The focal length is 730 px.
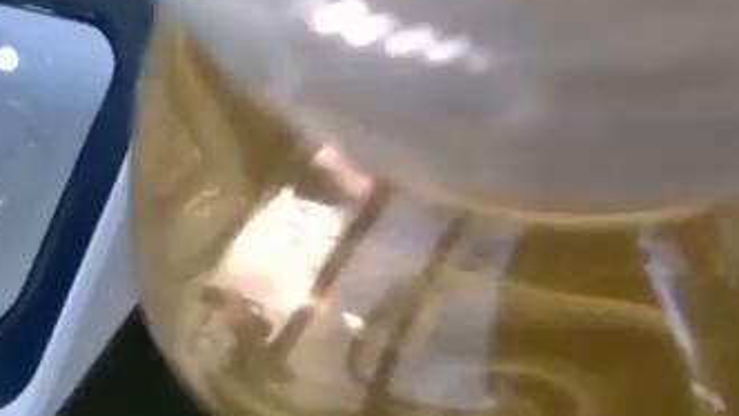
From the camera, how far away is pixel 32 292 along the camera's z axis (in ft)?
0.507

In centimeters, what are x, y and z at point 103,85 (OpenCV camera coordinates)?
(-5.6, -2.7, 16.5)

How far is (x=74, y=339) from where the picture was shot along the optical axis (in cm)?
14.9

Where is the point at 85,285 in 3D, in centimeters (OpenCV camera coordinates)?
(-5.3, 1.4, 15.0)

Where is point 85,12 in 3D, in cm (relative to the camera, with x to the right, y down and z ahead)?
(-6.2, -4.4, 17.0)

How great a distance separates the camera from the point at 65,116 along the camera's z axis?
0.546 feet

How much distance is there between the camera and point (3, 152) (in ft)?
0.556

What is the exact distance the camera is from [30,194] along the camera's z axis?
0.164m

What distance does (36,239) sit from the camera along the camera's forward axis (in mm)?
161

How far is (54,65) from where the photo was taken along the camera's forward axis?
0.170 metres

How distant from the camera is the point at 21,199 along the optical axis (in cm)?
16.5

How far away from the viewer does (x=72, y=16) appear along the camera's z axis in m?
0.172
